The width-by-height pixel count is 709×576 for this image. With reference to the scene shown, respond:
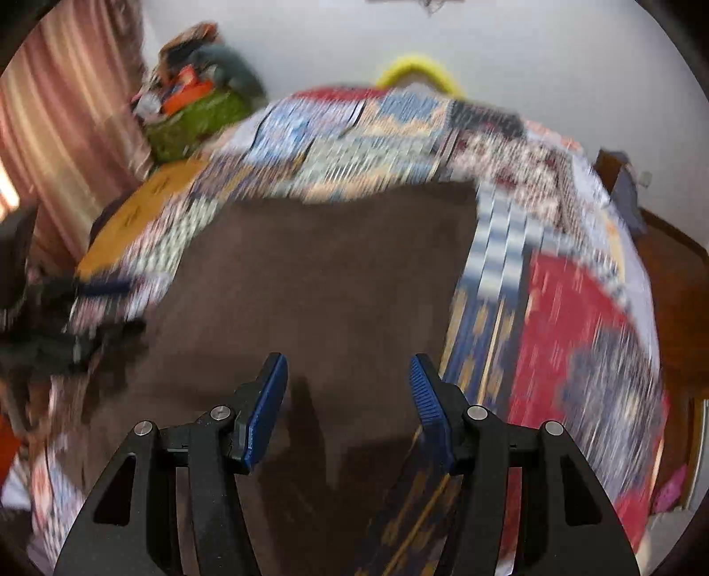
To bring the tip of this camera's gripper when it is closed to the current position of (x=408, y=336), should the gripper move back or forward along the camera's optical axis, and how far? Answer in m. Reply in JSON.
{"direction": "forward", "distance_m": 0.023}

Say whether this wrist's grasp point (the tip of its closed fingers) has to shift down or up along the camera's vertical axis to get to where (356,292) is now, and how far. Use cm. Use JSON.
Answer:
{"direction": "up", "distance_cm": 3.7}

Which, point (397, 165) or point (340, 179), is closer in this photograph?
point (397, 165)

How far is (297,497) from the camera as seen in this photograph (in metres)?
0.114

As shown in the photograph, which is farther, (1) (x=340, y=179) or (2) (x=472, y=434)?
(1) (x=340, y=179)

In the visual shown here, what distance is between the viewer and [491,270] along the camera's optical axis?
17.1 centimetres

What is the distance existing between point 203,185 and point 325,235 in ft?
1.279

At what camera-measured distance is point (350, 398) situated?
0.453ft

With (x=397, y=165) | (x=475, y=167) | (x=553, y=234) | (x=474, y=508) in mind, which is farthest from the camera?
(x=475, y=167)

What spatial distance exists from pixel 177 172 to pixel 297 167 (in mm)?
513

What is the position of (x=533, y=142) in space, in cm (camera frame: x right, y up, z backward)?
(31.9, 25.8, -33.3)

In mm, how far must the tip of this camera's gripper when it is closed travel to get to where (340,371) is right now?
19

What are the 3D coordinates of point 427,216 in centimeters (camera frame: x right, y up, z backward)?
(6.3, 5.9, -20.0)

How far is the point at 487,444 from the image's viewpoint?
0.059 metres

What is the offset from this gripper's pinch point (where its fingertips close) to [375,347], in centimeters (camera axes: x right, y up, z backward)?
(1.5, 0.7, -2.1)

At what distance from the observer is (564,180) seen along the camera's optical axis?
0.953ft

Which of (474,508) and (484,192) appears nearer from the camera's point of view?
(474,508)

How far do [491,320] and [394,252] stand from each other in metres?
0.080

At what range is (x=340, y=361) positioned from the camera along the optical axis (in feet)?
0.489

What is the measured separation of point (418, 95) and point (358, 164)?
29.1 cm

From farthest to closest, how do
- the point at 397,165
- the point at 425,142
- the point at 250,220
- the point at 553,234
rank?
the point at 425,142 → the point at 397,165 → the point at 250,220 → the point at 553,234

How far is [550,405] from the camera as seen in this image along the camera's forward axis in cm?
11.2

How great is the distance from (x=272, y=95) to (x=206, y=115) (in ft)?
1.318

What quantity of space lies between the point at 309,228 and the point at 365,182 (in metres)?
0.116

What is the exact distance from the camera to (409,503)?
112mm

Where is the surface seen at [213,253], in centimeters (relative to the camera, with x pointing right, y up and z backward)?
(-12.2, 3.7, -23.0)

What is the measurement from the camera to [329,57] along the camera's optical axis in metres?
0.960
